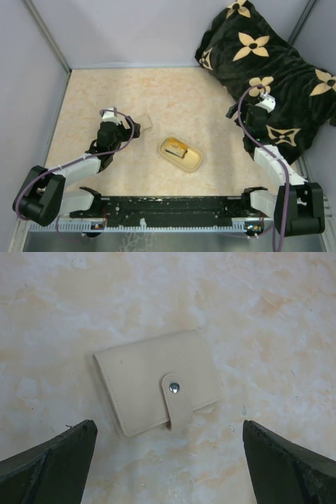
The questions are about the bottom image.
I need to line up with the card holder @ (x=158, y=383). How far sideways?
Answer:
Left 8 mm
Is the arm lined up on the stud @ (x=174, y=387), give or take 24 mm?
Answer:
Nope
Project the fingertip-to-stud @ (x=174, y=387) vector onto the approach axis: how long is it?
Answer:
62 mm
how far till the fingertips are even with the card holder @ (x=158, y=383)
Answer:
64 mm
